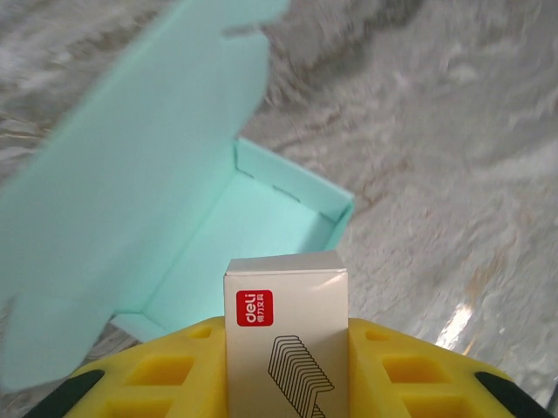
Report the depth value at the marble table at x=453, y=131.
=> Around 13.0 in
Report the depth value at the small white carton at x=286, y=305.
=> Around 3.1 in
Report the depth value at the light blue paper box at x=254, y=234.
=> Around 11.0 in
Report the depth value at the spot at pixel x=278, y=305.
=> Around 3.1 in
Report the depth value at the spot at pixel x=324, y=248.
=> Around 10.9 in
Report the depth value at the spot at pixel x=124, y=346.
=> Around 9.7 in
